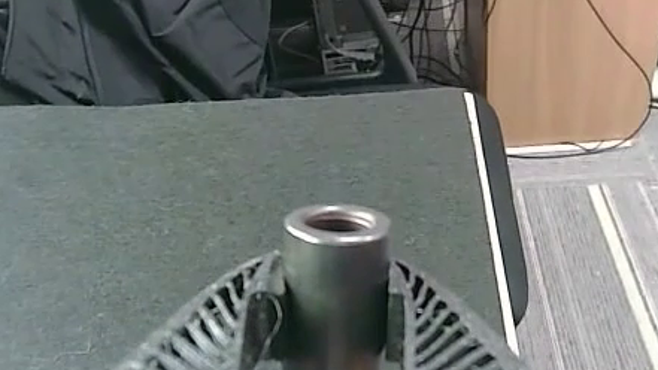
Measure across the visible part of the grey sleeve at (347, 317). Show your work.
Real size ≈ 1.9 cm
Endpoints: (286, 311), (387, 321)
Apparent size = √((387 - 286)² + (321 - 311)²) = 101 px
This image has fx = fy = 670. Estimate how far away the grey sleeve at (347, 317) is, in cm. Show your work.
Depth = focal length · real size / apparent size = 670 · 1.9 / 101 = 12.6 cm
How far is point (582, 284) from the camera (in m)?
0.96
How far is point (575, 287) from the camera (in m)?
0.95
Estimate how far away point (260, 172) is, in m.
0.33
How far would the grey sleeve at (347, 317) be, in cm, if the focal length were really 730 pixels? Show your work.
Depth = focal length · real size / apparent size = 730 · 1.9 / 101 = 13.7 cm
